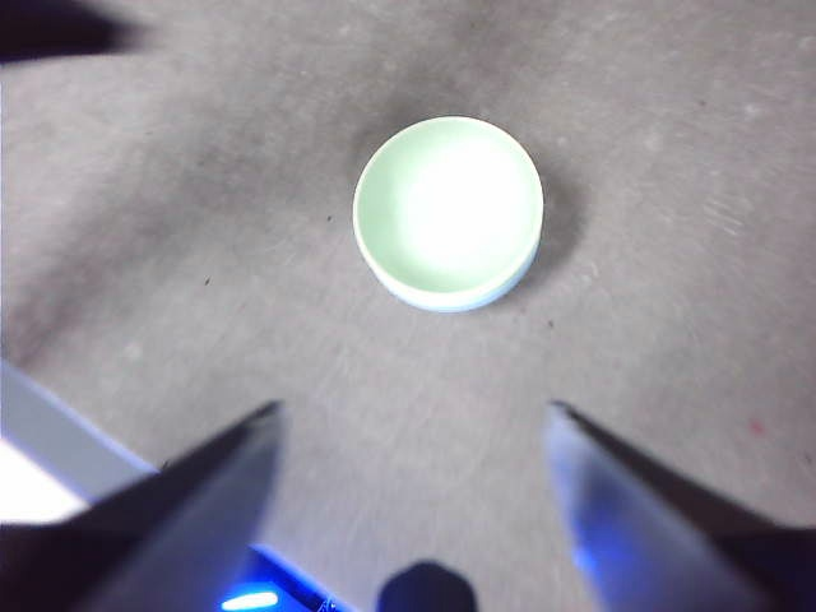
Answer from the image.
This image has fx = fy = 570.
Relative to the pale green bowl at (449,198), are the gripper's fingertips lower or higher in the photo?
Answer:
lower
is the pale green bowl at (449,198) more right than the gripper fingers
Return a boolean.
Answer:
true
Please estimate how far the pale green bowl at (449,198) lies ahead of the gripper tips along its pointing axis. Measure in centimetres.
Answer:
36.7 cm
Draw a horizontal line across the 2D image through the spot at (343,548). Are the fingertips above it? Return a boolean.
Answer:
true
